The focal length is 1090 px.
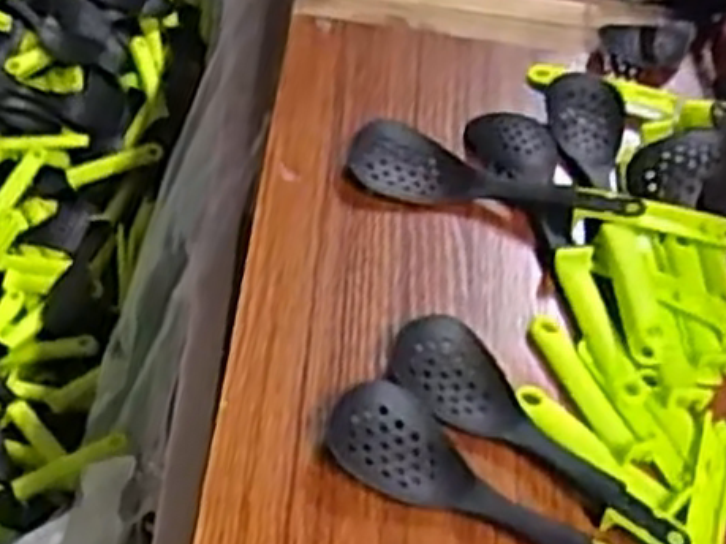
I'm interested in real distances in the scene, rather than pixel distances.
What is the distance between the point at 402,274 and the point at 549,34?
0.691 feet

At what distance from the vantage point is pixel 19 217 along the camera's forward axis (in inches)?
34.67

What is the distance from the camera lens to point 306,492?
0.383 meters

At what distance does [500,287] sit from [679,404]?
0.093 m

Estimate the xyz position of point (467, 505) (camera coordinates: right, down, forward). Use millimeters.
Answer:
(37, 83, 384)

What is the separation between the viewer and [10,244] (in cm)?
89.8

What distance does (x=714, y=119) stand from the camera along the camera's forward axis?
52.4 centimetres

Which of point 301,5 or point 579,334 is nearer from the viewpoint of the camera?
point 579,334

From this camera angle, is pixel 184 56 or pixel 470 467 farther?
pixel 184 56

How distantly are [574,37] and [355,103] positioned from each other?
0.489 feet

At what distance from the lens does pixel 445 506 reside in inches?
15.03

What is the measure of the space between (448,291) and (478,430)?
0.075 meters

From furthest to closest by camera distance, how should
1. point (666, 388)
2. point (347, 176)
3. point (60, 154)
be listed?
1. point (60, 154)
2. point (347, 176)
3. point (666, 388)

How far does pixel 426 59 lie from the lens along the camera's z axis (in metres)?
0.565

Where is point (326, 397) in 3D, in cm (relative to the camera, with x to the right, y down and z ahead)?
(-1.3, 4.7, 40.7)

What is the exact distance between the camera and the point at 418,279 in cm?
46.4

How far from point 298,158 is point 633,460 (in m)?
0.204

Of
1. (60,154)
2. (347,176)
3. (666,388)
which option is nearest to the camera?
(666,388)

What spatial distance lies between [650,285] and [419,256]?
0.332ft

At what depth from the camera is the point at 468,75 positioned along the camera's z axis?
22.04 inches

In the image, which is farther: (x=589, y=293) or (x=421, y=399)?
(x=589, y=293)

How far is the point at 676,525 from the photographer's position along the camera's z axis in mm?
377

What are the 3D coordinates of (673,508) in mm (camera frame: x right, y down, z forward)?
(113, 86, 386)
